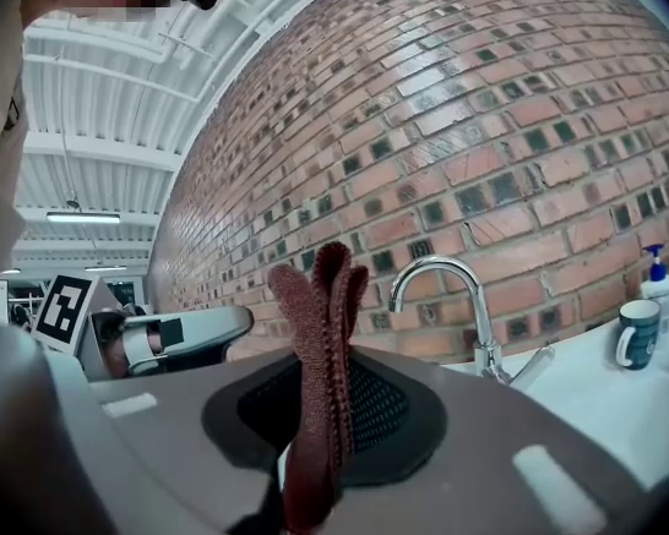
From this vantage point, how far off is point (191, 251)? About 1092 mm.
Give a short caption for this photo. Robot gripper beside a sink and brick wall
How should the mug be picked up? By its handle, keeping it upright
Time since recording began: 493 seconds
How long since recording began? 493 seconds
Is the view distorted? Yes, strong wide-angle distortion
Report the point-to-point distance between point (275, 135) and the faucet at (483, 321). About 769 mm.
